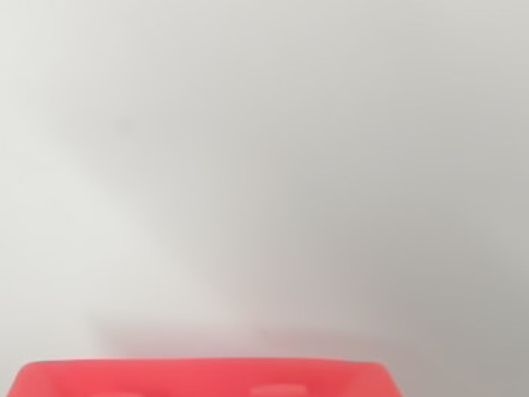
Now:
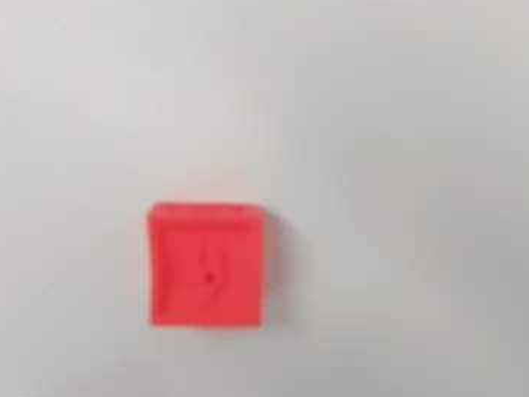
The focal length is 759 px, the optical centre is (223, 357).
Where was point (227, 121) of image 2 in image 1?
[268, 83]
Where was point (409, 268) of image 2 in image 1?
out of view
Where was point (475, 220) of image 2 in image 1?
out of view
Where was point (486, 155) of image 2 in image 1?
out of view
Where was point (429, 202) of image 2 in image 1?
out of view
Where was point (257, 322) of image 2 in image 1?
out of view
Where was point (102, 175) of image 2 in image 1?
out of view
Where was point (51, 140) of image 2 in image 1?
out of view
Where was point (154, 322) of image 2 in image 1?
out of view
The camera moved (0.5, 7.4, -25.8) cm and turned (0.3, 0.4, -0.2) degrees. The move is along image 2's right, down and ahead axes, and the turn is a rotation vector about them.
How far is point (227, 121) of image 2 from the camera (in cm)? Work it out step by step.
In image 1: (268, 83)
Lens distortion: small
With the camera's turn undone = (268, 83) rotated by (-0.3, -0.4, 0.2) degrees = (264, 88)
Shift in x = 264 − 227 = 37 px
Pixels from centre = 264 − 223 = 41 px
Depth = (focal length × move right − pixels from centre × move ahead) / shift = (759 × 0.5 − 41 × (-25.8)) / 37 = (379.5 − (-1057.8)) / 37 = 1437.3 / 37 = 38.8 cm
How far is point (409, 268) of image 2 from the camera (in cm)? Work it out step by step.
In image 1: out of view, so can't triangulate
Depth by eye ≈ 41.1 cm
